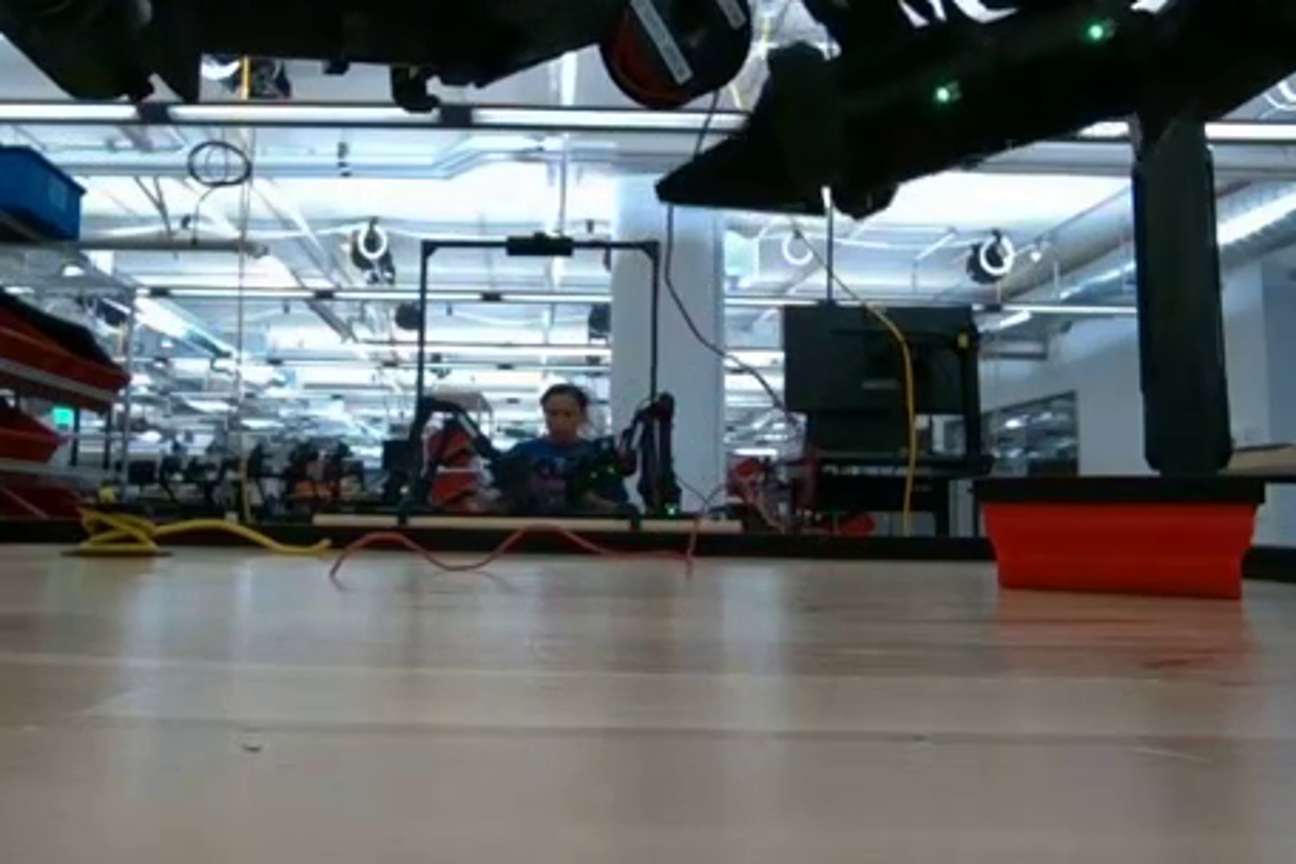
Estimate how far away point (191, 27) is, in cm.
36.4
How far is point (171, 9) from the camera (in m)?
0.36
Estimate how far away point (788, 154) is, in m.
0.36
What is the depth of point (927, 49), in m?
0.40
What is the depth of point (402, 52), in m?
0.41
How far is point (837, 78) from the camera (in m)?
0.36
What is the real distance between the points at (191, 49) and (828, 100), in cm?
24.8
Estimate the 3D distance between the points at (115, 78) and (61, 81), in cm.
2.2
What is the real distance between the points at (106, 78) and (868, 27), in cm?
33.0
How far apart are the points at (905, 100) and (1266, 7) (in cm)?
13.0
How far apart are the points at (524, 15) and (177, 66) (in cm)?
14.0
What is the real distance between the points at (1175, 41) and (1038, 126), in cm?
6.4
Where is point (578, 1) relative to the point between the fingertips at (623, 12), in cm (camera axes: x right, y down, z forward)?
-2.4, 0.5, -2.3
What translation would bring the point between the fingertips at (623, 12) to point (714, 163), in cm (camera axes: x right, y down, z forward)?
4.3, 7.6, -0.8
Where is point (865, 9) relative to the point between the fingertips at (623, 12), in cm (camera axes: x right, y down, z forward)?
9.8, 2.3, -5.5
